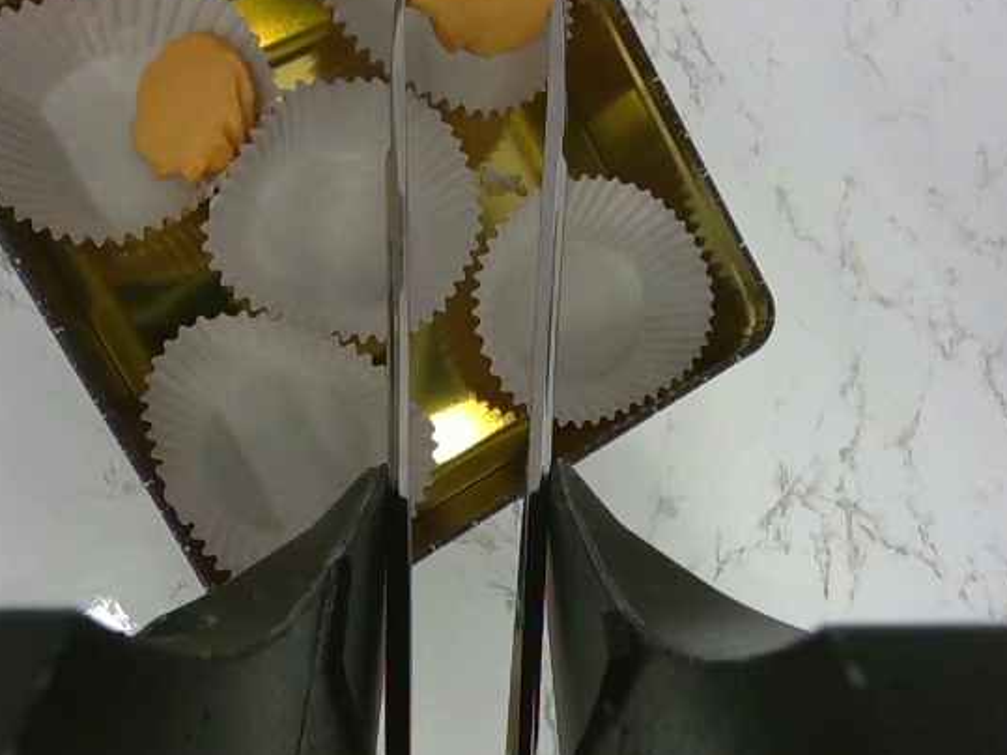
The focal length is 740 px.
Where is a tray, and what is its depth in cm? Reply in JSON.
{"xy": [114, 301], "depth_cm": 19.8}
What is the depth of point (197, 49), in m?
0.195
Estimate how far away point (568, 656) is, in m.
0.094
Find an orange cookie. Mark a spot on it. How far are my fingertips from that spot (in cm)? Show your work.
Where the fingertips would meet: pixel (467, 485), depth ~ 14.9 cm
Orange cookie: pixel (197, 105), depth ~ 19.4 cm
Ahead = object depth - fingertip depth = 19.4 - 14.9 = 4.5 cm
Right of the fingertips ~ -7.3 cm
Down from the fingertips ~ -9.5 cm
Distance = sqrt(ahead**2 + right**2 + down**2) = sqrt(4.5**2 + (-7.3)**2 + (-9.5)**2) = 12.8 cm
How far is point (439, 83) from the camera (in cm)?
20.6
